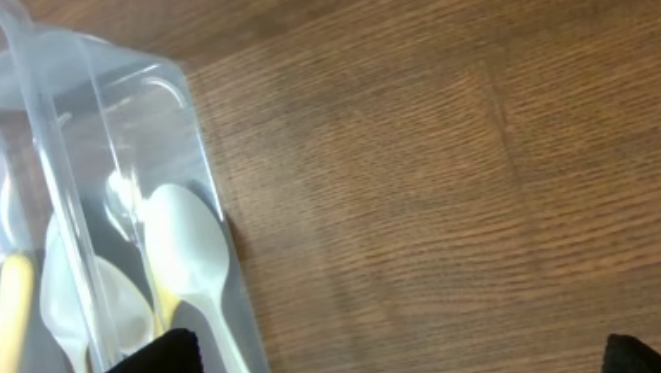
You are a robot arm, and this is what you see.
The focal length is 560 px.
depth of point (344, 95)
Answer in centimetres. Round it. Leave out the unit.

26

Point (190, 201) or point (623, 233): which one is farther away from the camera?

point (190, 201)

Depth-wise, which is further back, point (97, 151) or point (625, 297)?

point (97, 151)

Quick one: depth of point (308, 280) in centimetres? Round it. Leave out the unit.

28

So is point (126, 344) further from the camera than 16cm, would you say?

Yes.

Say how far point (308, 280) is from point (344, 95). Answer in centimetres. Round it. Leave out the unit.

9

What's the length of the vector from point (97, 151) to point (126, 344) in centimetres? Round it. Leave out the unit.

10

